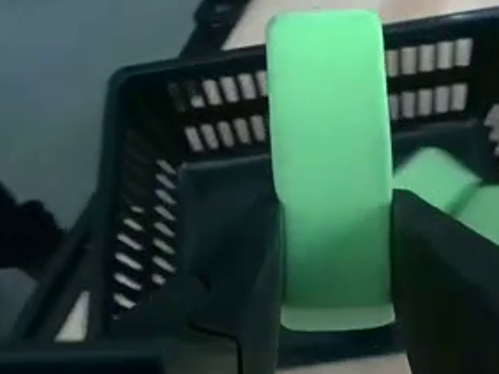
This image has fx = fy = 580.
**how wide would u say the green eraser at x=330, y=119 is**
2.0 centimetres

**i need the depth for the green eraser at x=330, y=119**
9.8 centimetres

